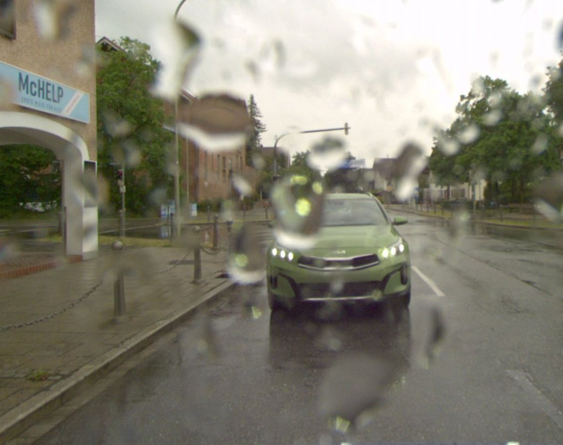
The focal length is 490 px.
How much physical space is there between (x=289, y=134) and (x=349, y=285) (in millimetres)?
30886

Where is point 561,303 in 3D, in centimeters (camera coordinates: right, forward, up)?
(395, 646, -114)

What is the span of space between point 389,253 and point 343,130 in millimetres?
30440

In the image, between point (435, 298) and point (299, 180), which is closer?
point (435, 298)

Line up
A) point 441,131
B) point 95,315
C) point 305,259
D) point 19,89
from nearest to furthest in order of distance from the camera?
point 305,259, point 95,315, point 19,89, point 441,131

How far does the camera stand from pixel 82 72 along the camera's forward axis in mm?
10675

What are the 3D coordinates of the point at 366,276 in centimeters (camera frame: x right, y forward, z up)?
(102, 556, -60)

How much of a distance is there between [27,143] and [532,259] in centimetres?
1125

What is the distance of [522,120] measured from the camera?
3953 cm

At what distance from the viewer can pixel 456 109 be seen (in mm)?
53858

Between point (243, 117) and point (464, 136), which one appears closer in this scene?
point (464, 136)

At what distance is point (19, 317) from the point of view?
6917mm

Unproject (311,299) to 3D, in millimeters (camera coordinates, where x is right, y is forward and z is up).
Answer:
(416, 5879, -899)

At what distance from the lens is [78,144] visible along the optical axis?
10.6 m

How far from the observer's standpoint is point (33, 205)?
38.2 meters

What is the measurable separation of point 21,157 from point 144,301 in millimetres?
29197

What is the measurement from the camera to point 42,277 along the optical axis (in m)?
9.60

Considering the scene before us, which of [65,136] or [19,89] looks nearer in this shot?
[19,89]

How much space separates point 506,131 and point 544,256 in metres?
32.0

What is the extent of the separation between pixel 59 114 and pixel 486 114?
1951 inches

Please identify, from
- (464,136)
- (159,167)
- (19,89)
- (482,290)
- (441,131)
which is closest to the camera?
(482,290)

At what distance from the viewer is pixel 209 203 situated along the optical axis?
4805 centimetres

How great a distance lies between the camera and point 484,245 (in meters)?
13.9
